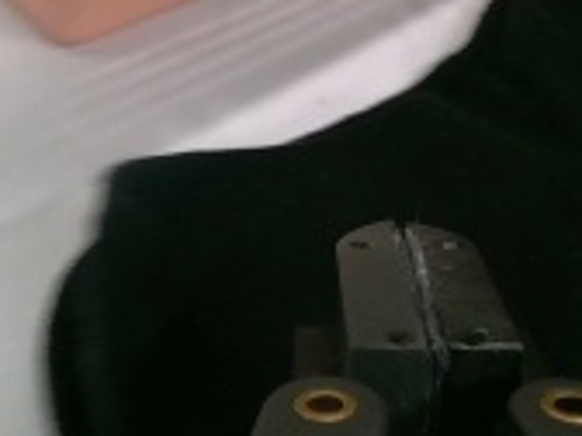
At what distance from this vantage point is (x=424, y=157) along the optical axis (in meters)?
0.183

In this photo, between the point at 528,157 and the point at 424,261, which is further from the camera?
the point at 528,157

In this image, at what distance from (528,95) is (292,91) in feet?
0.210

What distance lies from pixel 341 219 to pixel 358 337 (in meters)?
0.081

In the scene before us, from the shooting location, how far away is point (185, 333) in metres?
0.124

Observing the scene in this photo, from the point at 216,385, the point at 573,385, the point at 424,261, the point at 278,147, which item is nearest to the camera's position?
the point at 573,385

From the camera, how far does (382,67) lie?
8.22 inches

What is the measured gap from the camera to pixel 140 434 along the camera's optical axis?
112 millimetres

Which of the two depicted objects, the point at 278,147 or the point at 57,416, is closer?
the point at 57,416

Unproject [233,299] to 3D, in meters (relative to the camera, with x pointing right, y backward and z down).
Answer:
(-0.010, -0.132, 0.014)

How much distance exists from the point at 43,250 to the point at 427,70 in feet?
0.391

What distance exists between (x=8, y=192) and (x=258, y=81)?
0.223 ft

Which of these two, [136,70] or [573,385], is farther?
[136,70]

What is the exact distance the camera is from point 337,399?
0.075 meters

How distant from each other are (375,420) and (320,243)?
0.275 feet

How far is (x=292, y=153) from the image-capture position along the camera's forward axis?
172 mm

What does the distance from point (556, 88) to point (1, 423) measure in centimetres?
16.0

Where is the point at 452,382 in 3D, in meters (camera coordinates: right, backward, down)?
(0.018, -0.080, 0.018)

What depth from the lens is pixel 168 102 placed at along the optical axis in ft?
0.581

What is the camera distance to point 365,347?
0.266ft

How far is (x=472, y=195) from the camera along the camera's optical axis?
17.9 centimetres

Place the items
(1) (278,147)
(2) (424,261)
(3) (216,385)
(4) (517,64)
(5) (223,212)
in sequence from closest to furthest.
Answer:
(2) (424,261) → (3) (216,385) → (5) (223,212) → (1) (278,147) → (4) (517,64)

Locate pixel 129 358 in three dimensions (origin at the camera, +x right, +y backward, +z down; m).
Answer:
(-0.025, -0.118, 0.022)
